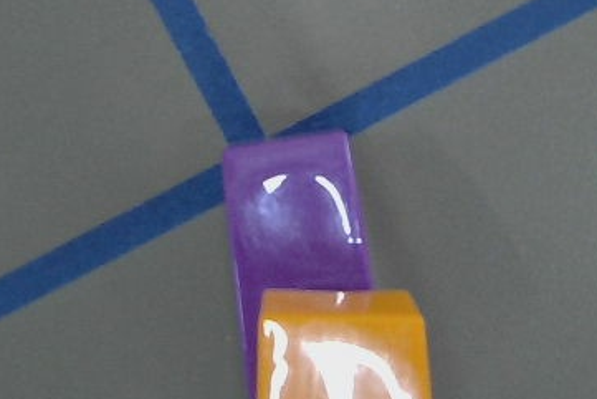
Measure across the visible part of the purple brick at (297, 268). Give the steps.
Actual span ~ 3.1 cm
Edges: (235, 277), (370, 259)
Span in pixels = sqrt((370 - 235)**2 + (277 - 259)**2) = 136 px
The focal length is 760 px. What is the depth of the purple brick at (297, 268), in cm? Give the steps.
Distance from the camera = focal length * actual span / span in pixels = 760 * 3.1 / 136 = 17.3 cm
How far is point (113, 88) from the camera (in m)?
0.204
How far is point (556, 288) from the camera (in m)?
0.200
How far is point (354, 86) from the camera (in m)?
0.202
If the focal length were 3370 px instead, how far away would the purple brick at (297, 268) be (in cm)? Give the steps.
Distance from the camera = focal length * actual span / span in pixels = 3370 * 3.1 / 136 = 76.8 cm
